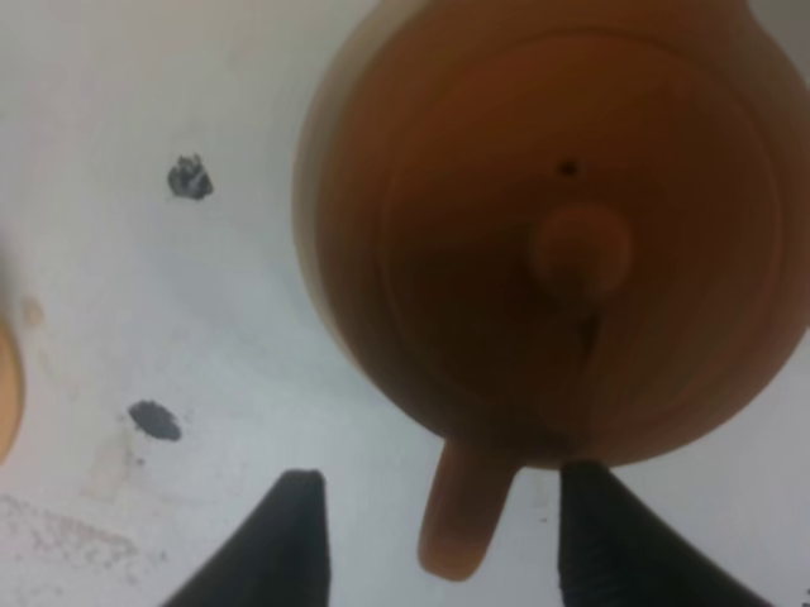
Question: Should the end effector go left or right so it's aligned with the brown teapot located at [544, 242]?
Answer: right

